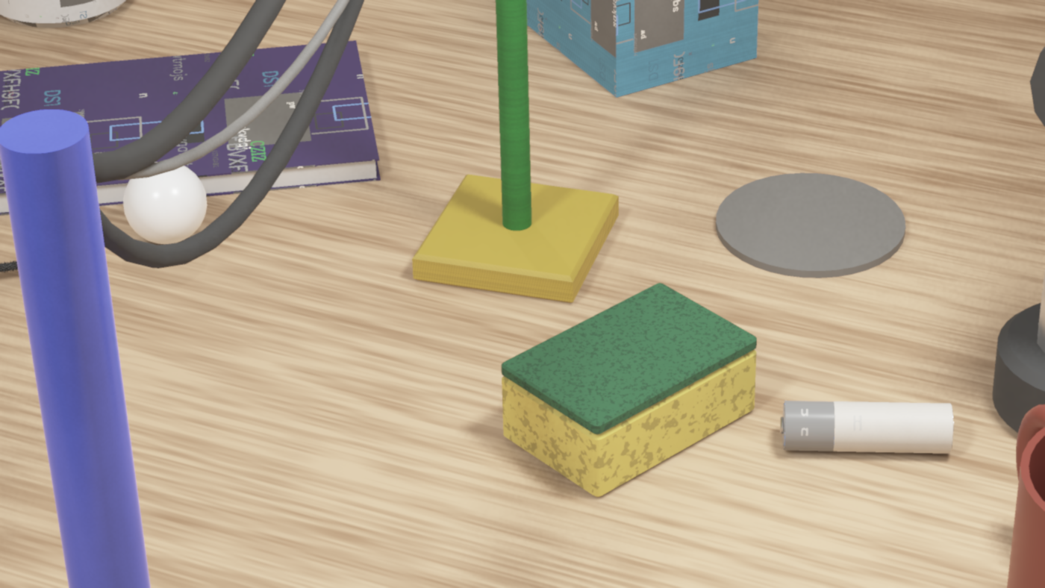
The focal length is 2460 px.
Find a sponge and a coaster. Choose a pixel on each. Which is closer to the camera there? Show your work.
Sponge: pixel (628, 388), depth ~ 101.4 cm
Coaster: pixel (810, 225), depth ~ 118.4 cm
Compare the depths: 101.4 < 118.4
Answer: sponge
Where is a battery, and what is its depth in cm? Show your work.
Pixel: (866, 427)
Edge pixels: (780, 425), (952, 428)
Span in the image = sqrt((952 - 780)**2 + (428 - 425)**2) = 172 px
Physical span ~ 7.1 cm
Depth = focal length * physical span / span in the image = 2460 * 7.1 / 172 = 101.5 cm
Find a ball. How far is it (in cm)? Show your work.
Pixel: (166, 206)
Edge pixels: (126, 217), (205, 197)
Span in the image = sqrt((205 - 126)**2 + (217 - 197)**2) = 81 px
Physical span ~ 3.8 cm
Depth = focal length * physical span / span in the image = 2460 * 3.8 / 81 = 115.4 cm
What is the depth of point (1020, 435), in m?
0.960
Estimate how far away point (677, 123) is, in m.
1.280
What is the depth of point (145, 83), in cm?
130.4
